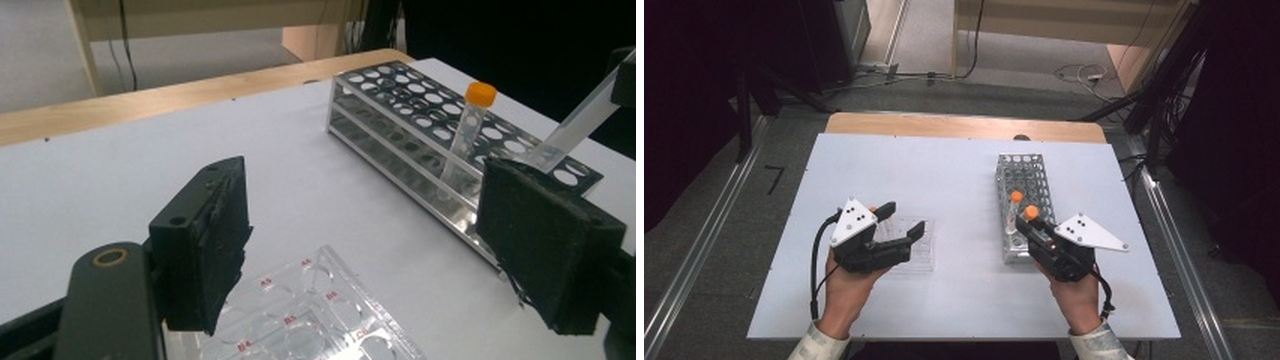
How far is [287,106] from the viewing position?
465 mm

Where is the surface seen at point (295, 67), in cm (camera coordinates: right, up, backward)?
(-3.7, 18.8, -60.7)

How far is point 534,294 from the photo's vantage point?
3.02 inches

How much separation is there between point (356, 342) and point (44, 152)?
34.2 cm

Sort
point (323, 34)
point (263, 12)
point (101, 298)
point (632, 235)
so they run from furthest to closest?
point (323, 34) → point (263, 12) → point (632, 235) → point (101, 298)

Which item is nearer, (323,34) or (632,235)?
(632,235)

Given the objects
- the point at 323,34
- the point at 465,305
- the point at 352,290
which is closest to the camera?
the point at 352,290

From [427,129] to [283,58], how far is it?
2.082 metres

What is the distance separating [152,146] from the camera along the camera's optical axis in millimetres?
372

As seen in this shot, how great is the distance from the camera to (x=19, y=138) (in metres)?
0.389

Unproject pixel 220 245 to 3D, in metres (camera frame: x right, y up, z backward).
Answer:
(-0.021, -0.014, -0.080)

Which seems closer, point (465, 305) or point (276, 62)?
point (465, 305)

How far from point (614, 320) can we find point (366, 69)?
370mm

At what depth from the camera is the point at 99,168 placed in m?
0.339

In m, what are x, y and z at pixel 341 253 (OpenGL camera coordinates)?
(0.020, -0.060, -0.298)

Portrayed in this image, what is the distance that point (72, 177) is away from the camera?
0.325 meters

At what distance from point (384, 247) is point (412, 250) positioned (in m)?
0.025

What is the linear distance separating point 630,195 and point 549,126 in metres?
0.140

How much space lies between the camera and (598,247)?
0.214 ft

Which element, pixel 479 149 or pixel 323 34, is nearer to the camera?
pixel 479 149

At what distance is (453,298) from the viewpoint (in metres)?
0.276

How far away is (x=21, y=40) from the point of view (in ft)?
6.912

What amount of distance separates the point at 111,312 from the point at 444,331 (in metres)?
0.251
